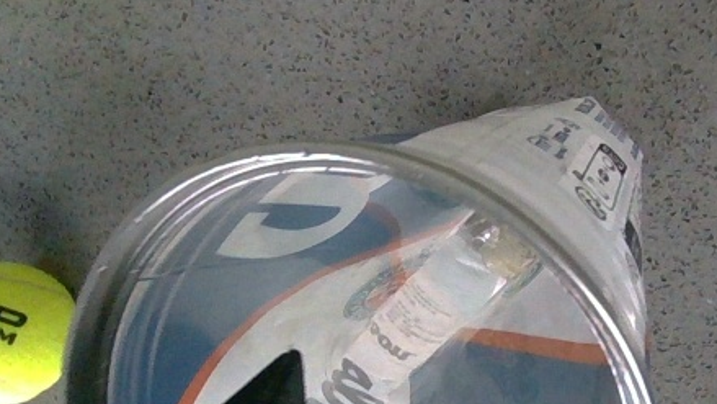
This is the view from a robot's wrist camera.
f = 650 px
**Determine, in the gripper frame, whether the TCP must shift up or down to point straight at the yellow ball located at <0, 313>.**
Down

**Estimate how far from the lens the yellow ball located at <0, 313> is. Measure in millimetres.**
283 millimetres

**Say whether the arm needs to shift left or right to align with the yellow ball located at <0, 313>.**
Left

